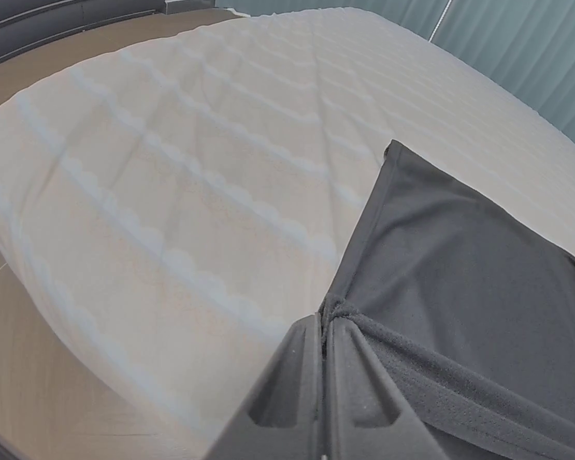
point <216, 192> or point <441, 339> farther away ... point <216, 192>
depth at point <465, 281> ... 21.8cm
proximity winner point <266, 190> vs point <537, 87> ... point <266, 190>
